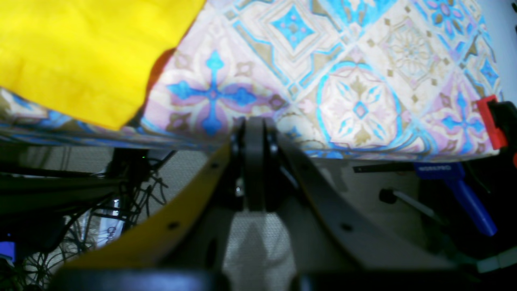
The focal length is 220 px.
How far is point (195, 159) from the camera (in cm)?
87.1
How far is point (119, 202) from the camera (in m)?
0.681
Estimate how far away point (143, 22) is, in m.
0.148
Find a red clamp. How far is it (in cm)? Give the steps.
Location: (490, 121)
Edge pixels: (485, 97), (502, 147)
Span in pixels = √((502 − 485)² + (147 − 97)²) = 53 px
Real span ≈ 5.8 cm
Distance from the camera = focal length × real span ÷ span in pixels = 220 × 5.8 ÷ 53 = 24.1 cm
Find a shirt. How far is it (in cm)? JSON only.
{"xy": [81, 52], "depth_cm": 13.4}
